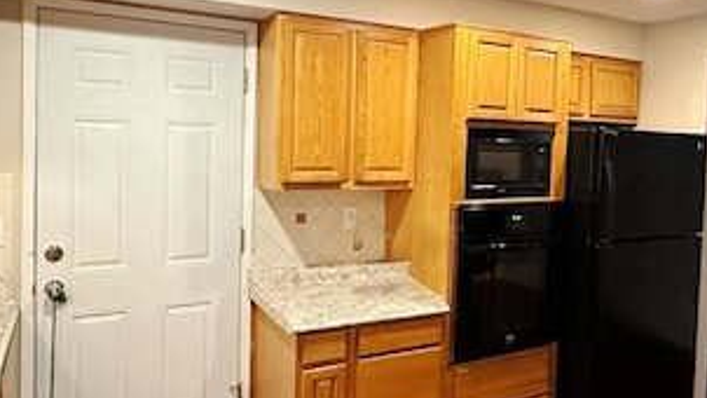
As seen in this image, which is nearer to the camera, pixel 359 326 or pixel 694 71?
pixel 359 326

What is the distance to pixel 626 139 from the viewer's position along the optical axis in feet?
9.57

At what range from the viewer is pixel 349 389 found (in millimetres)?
2671

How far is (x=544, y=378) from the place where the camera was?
3166mm

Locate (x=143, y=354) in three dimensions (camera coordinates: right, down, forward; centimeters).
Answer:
(-93, 70, 298)

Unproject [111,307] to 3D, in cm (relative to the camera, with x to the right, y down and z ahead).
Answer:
(-105, 48, 291)

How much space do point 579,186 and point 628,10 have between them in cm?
112

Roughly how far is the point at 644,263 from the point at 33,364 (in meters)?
2.90

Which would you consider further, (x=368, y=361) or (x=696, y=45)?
(x=696, y=45)

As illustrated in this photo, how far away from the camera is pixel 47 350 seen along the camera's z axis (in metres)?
2.83

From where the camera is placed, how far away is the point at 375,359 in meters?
2.71

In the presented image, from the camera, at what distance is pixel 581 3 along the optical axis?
3179 millimetres

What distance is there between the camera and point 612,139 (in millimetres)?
2883

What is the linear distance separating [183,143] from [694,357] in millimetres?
3018

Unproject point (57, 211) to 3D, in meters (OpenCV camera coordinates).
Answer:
(-1.23, 0.04, 2.78)

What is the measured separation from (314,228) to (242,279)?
43cm

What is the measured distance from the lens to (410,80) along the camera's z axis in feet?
9.83

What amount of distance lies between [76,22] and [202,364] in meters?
1.66

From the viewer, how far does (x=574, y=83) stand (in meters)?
3.37

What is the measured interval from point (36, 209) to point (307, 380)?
134 centimetres
